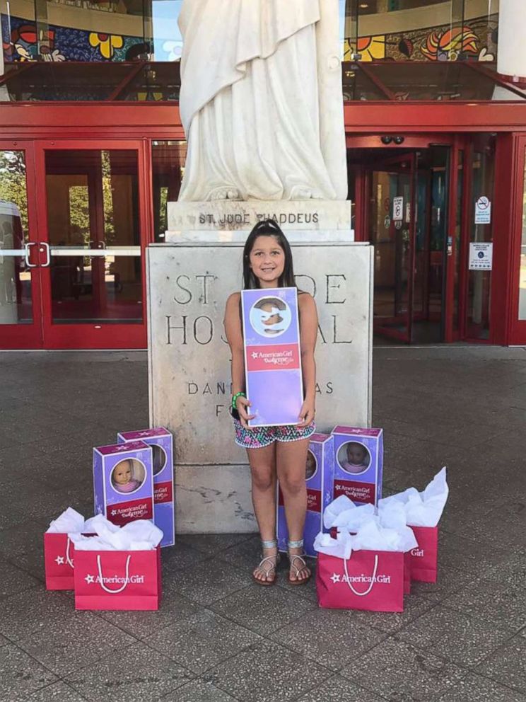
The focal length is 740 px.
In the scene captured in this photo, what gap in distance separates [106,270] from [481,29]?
5.50 meters

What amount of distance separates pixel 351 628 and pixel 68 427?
3.43 metres

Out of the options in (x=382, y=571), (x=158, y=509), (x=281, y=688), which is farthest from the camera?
(x=158, y=509)

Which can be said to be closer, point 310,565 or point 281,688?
point 281,688

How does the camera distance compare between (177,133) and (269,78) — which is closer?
(269,78)

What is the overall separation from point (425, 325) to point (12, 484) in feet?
22.8

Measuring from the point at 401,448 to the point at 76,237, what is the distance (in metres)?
5.25

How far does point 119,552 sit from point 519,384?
199 inches

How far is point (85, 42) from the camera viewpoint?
31.0 ft

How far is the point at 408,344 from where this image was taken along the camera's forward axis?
913cm

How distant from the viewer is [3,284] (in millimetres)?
8773

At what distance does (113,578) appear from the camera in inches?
116

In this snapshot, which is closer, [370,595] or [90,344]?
[370,595]

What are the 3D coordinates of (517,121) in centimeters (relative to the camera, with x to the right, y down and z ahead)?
(283, -256, 826)

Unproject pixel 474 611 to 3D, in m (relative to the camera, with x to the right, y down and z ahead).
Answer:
(0.85, 1.04, 2.96)

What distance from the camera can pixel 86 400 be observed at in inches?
257

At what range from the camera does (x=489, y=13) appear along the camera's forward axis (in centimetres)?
922

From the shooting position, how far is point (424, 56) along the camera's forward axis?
368 inches

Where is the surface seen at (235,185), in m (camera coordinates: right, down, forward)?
(-0.14, -0.84, 3.76)

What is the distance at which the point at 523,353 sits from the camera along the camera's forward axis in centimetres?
840

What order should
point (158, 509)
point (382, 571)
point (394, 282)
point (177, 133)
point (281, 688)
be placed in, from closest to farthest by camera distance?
point (281, 688) < point (382, 571) < point (158, 509) < point (177, 133) < point (394, 282)

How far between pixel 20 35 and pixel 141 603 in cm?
831

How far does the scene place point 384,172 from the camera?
9695 millimetres
